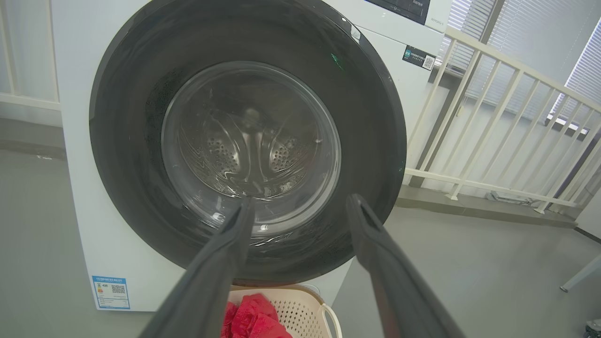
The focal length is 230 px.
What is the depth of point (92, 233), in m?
0.415
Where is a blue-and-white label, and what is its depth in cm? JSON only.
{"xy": [111, 295], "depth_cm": 48.0}
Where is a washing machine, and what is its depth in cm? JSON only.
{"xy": [236, 99], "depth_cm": 39.7}
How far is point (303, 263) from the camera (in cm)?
43.9
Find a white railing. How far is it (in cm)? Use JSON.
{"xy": [539, 188], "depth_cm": 183.1}
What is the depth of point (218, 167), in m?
0.455
